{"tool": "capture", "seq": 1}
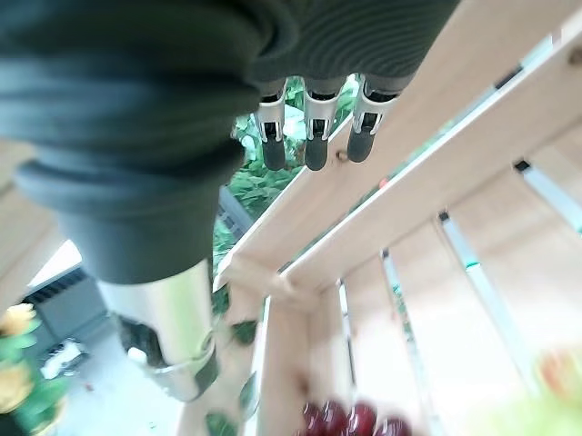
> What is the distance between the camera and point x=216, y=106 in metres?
0.052 m
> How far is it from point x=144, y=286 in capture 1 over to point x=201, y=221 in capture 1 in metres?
0.021 m
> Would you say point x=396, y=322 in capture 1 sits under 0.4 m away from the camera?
yep
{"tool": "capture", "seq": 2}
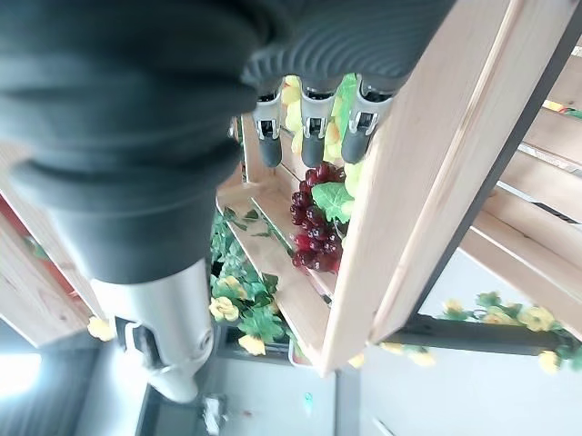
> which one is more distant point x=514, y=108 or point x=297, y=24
point x=514, y=108
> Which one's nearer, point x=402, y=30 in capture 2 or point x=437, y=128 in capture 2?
point x=402, y=30 in capture 2
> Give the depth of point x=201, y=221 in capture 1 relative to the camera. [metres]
0.065 m
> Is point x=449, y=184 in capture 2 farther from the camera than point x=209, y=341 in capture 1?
yep
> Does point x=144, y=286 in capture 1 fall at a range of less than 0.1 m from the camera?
yep
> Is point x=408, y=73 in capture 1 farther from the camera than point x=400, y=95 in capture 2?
nope
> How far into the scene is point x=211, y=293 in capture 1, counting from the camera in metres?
0.085 m
